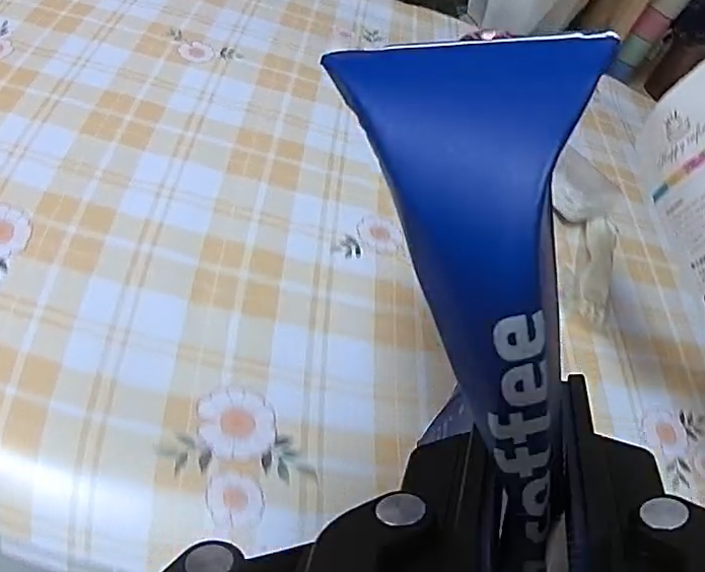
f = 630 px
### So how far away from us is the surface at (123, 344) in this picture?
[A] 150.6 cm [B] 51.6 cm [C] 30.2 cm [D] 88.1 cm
[C] 30.2 cm

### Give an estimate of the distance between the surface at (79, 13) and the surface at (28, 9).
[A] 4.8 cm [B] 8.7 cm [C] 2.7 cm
[A] 4.8 cm

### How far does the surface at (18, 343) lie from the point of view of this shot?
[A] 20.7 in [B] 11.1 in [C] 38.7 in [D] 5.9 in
[B] 11.1 in

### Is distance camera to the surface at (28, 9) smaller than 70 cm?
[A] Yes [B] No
[A] Yes

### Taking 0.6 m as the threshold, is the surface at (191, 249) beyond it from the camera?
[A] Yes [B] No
[B] No

